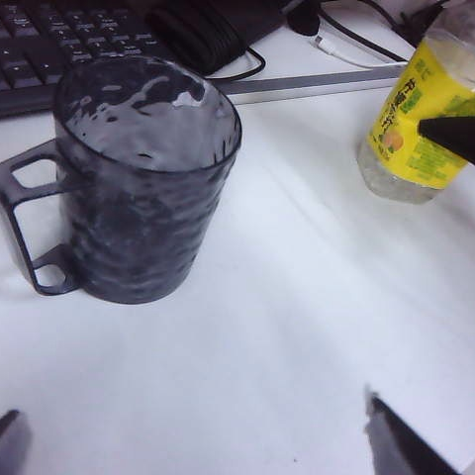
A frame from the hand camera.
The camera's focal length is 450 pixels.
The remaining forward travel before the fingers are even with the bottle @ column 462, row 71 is 217 mm.
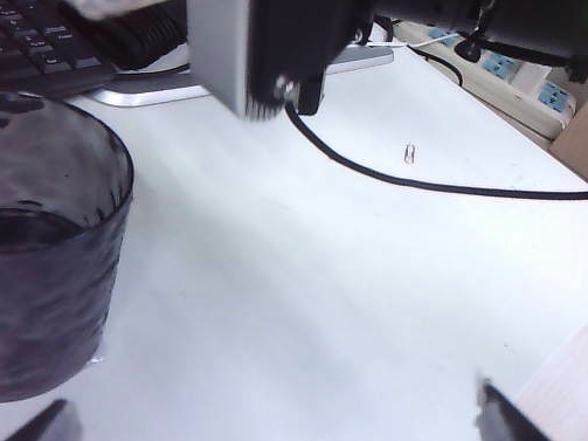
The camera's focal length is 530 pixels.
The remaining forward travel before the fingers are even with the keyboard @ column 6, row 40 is 261 mm.
